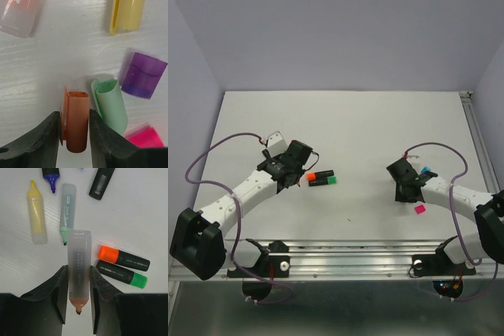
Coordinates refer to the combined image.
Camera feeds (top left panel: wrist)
the depth at the peach-orange cap @ <77, 118>? Round it. 12 cm
Is the peach-orange cap @ <77, 118> more than 3 cm in width? Answer yes or no. no
What's the biggest dimension of the peach-orange cap @ <77, 118>? Round it. 4 cm
